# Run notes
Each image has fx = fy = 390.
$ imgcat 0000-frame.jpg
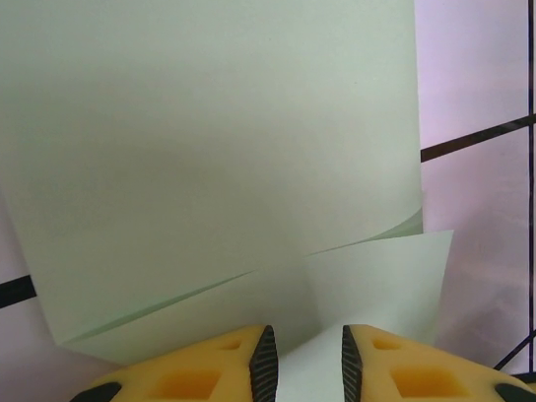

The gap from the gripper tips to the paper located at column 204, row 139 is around 2 in.
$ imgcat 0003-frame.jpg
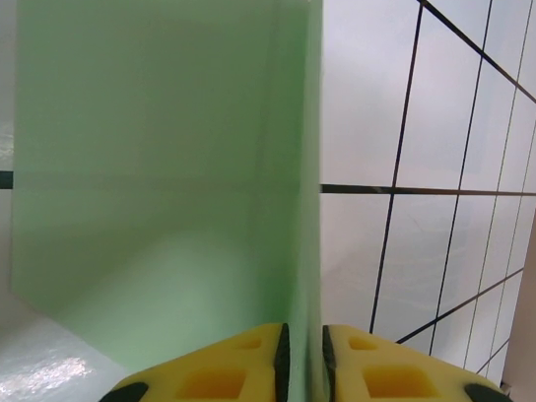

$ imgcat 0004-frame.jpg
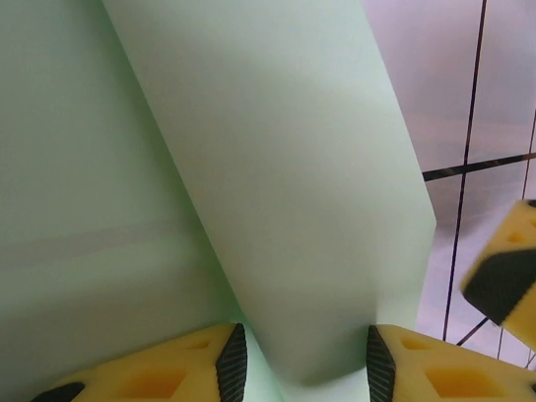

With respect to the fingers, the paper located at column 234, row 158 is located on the left.
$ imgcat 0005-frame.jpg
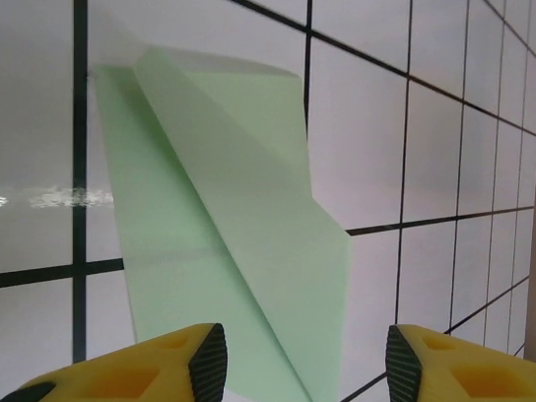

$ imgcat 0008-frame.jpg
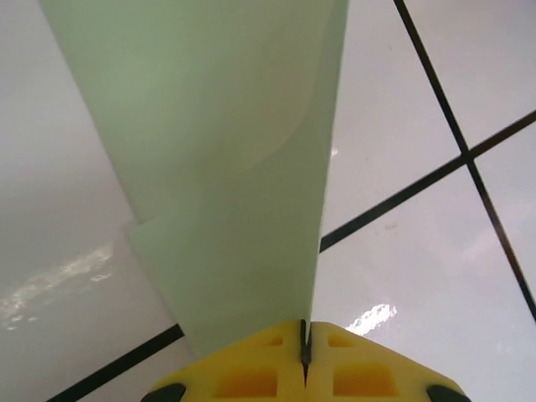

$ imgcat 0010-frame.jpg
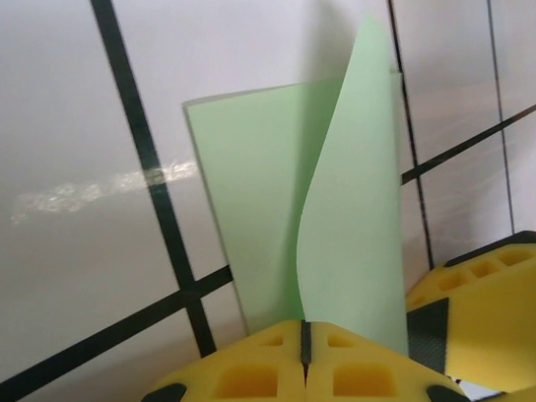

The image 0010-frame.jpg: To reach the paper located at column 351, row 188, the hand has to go right.
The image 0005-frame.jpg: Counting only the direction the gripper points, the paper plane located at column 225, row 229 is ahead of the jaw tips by 3 in.
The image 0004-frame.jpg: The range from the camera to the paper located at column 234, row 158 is 3 in.
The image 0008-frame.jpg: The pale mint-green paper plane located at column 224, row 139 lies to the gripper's left.
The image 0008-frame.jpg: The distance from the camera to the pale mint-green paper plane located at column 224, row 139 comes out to 4 in.
